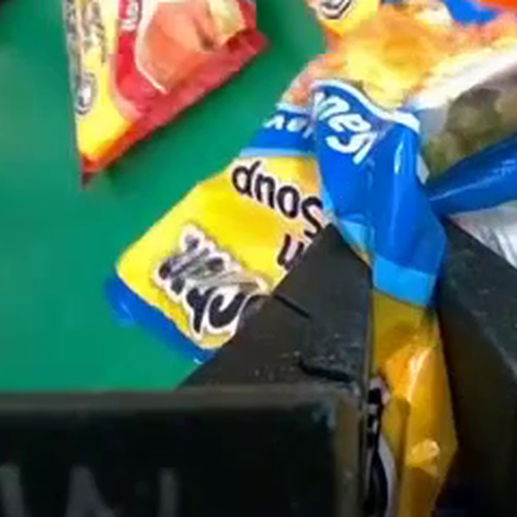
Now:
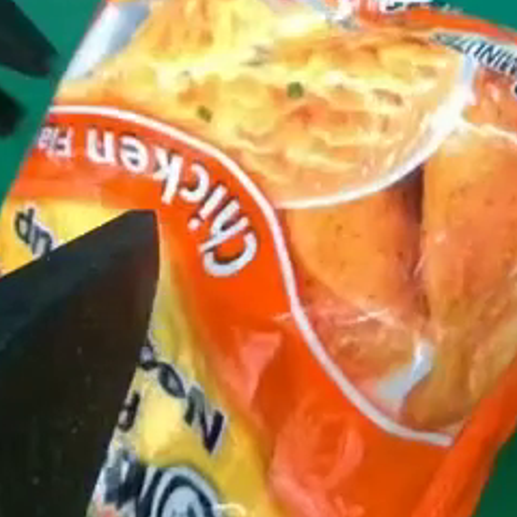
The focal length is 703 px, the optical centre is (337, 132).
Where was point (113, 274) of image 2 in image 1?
on the gripper
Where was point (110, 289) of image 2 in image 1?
on the gripper
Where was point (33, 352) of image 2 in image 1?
on the gripper
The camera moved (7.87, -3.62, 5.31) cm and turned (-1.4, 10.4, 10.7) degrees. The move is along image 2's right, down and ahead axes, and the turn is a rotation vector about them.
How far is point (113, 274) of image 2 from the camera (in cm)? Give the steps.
Match in image 1: it moves with the camera, so can't triangulate
Depth by eye ~ 8.6 cm
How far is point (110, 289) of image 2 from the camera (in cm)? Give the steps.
Match in image 1: it moves with the camera, so can't triangulate
Depth by eye ~ 8.5 cm
